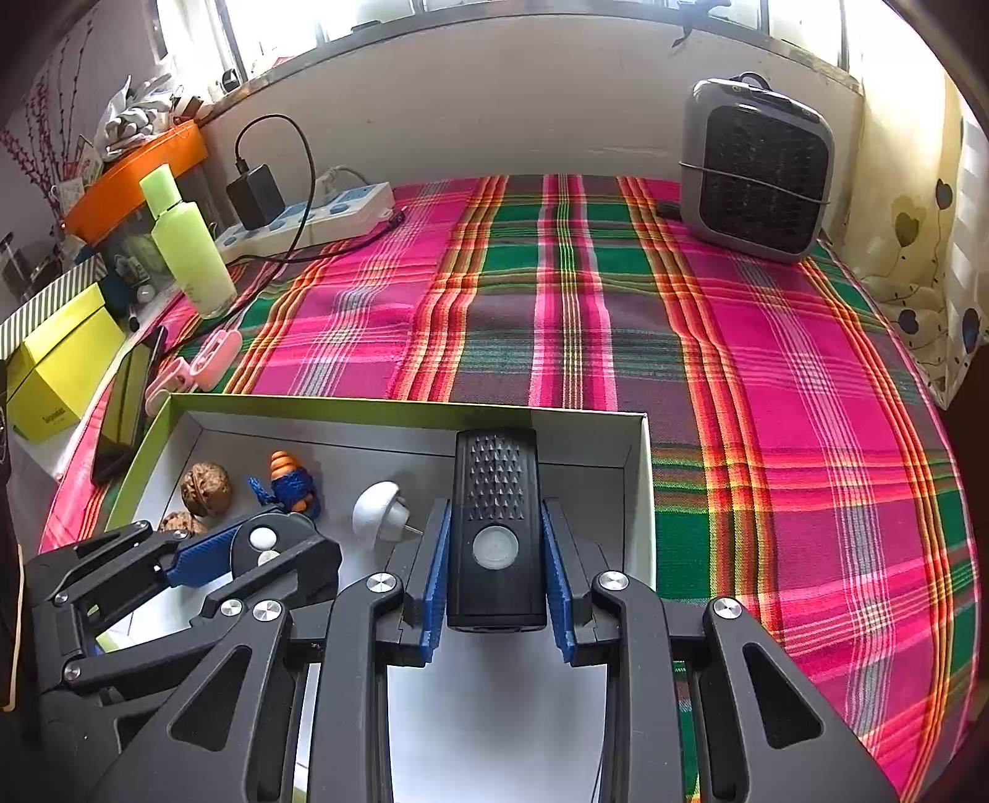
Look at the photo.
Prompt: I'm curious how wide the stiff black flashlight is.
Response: Approximately 2.6 cm

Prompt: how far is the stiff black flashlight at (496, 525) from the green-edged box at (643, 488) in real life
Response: Approximately 4.6 cm

